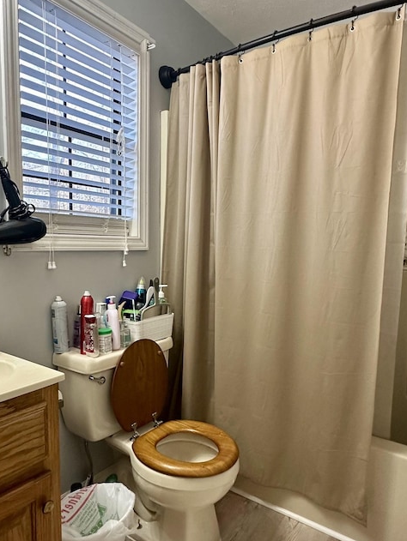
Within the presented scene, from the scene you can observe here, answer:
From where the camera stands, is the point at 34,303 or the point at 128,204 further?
the point at 128,204

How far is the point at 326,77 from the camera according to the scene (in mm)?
1480

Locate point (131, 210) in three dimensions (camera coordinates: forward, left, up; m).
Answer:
(1.89, 0.36, 0.30)

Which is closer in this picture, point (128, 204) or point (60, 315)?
point (60, 315)

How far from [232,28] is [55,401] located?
2.25 meters

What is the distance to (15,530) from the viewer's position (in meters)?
0.97

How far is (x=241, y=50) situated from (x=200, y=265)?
956 mm

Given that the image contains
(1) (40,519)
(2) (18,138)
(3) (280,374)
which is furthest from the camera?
(3) (280,374)

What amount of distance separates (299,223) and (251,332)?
0.52 meters

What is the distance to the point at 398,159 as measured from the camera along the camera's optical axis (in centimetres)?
141

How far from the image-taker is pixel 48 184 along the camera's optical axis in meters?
1.52

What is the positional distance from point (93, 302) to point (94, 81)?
0.96 m

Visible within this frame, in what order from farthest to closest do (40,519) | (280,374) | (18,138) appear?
(280,374)
(18,138)
(40,519)

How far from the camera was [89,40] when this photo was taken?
1.65m

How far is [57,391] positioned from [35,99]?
3.57 feet

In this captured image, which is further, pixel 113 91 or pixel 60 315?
pixel 113 91

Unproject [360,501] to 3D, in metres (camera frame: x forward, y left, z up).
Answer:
(1.47, -0.61, -0.91)

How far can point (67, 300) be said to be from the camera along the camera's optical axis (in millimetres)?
1575

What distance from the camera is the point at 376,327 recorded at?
1.42 metres

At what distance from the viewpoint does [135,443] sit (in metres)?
1.43

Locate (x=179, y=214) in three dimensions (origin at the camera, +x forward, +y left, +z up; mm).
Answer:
(1921, 124, 279)

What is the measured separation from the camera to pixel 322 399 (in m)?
1.54

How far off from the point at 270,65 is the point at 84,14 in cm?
79
